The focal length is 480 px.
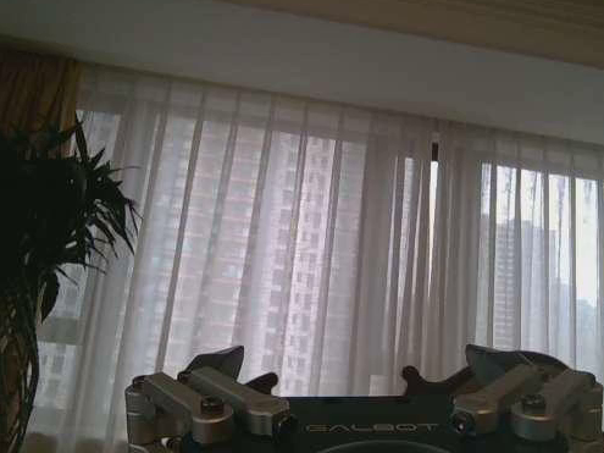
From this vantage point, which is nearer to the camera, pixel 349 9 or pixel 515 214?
pixel 349 9

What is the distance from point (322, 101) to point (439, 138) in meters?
0.723

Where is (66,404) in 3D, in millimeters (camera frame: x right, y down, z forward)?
(-1133, 861, 2348)

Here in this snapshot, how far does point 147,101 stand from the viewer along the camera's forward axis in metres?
2.704

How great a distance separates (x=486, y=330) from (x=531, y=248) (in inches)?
22.11

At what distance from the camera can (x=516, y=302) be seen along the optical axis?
2.627 m

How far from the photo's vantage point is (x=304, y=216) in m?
2.619

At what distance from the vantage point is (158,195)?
2.584 metres

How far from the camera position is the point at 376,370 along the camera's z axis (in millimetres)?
2466

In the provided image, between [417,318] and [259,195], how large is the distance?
3.544ft

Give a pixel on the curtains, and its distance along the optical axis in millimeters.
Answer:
(342,252), 2595 millimeters

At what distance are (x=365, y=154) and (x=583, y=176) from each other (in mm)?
1366

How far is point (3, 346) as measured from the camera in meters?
1.737

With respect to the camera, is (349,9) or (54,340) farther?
(54,340)

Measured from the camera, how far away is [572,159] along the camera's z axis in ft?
9.383

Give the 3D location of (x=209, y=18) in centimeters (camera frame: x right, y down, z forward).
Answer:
(-37.6, -84.6, 201.4)

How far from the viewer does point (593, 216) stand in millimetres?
2782
